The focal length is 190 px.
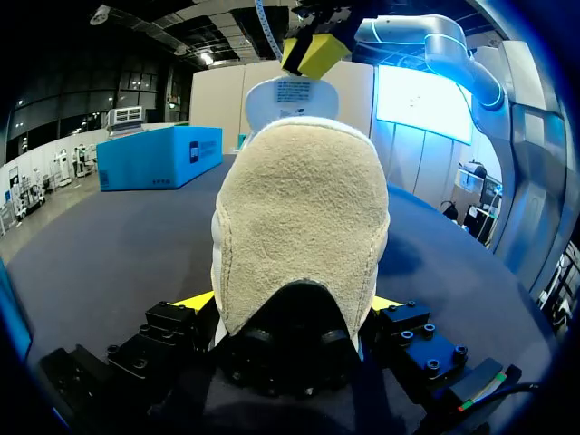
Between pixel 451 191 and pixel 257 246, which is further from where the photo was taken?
pixel 451 191

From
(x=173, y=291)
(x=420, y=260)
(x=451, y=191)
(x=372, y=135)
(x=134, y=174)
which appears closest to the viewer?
(x=173, y=291)

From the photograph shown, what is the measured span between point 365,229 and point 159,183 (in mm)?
446

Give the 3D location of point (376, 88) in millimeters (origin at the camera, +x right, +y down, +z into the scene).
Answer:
(991, -1504, 1601)

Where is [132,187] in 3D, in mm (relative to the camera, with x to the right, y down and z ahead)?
(-390, -87, 357)

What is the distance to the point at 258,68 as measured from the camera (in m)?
1.846

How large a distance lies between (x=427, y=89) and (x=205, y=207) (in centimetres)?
203.6

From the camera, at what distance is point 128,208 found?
0.863ft

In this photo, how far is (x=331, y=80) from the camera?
1.718 meters

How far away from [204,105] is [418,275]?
2876mm

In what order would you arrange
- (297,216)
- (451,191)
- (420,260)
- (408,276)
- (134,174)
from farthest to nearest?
1. (451,191)
2. (134,174)
3. (420,260)
4. (408,276)
5. (297,216)

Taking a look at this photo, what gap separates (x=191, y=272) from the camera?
0.512ft

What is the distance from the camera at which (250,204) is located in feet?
0.204

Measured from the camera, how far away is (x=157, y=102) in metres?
4.174

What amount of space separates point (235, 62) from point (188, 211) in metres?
4.662

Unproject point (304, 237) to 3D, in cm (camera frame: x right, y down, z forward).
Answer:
(0.5, 0.5, 6.1)

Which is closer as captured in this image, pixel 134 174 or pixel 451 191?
pixel 134 174

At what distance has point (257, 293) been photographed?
0.062m

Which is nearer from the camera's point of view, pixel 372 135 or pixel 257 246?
pixel 257 246

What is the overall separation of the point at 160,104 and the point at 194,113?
403.9 centimetres

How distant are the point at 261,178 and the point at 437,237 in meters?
0.326

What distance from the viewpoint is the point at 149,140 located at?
1.022 feet

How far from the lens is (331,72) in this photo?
167.1 cm
